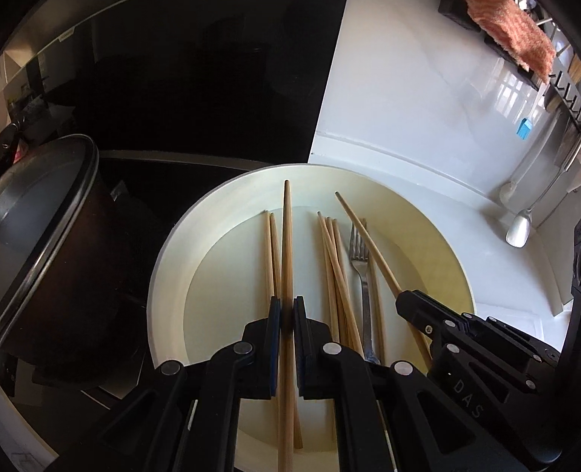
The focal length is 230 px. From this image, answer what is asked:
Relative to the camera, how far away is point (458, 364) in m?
0.065

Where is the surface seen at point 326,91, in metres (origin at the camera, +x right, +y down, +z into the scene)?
(0.057, -0.225, 0.306)

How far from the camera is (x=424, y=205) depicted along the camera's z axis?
36.0 centimetres

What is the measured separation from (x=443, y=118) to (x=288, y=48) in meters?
0.278

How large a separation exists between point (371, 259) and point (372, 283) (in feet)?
0.094

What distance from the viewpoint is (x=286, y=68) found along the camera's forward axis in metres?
0.221

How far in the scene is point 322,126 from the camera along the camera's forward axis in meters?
0.357

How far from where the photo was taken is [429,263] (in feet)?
0.754

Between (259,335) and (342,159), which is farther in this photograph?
(342,159)

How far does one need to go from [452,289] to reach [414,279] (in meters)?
0.051

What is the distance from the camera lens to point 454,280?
196 mm

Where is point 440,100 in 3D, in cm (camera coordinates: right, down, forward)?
(24.5, -22.4, 27.0)

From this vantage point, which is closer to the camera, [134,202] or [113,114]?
[134,202]

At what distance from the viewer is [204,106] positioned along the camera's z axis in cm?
26.8

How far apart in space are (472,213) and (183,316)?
55.1 cm

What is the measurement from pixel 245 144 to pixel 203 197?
0.162 meters

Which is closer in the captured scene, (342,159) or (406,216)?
(406,216)

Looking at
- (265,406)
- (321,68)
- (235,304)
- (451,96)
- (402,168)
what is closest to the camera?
(265,406)

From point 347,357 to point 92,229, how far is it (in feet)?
0.492

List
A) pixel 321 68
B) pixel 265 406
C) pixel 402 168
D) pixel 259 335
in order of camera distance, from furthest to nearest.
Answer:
pixel 402 168 > pixel 321 68 > pixel 265 406 > pixel 259 335

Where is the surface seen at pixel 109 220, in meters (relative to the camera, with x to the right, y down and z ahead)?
(-0.131, -0.012, 0.130)

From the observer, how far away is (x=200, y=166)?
1.083ft

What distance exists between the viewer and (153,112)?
27.3 centimetres
